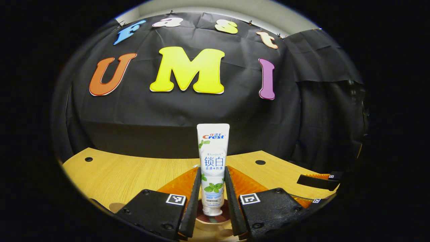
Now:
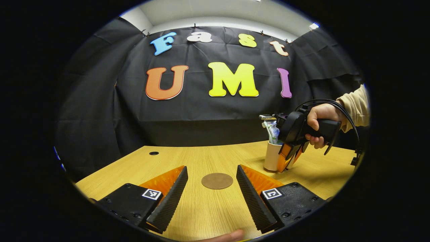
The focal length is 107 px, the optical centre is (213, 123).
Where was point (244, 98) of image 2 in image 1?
[200, 95]
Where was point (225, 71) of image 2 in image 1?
[180, 57]
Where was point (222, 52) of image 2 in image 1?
[185, 36]
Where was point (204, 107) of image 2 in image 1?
[141, 106]
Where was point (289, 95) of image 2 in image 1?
[271, 96]
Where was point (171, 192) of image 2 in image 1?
on the gripper
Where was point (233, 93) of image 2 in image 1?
[184, 88]
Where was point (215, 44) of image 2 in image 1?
[181, 28]
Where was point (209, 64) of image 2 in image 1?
[161, 49]
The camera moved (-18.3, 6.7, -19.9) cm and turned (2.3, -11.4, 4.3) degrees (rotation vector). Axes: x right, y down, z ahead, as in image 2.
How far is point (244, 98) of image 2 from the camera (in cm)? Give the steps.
Match in image 1: (200, 95)
Lens distortion: too large to triangulate
Depth ≈ 67.4 cm
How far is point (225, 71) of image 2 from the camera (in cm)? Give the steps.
Match in image 1: (180, 57)
Lens distortion: too large to triangulate
Depth ≈ 65.0 cm
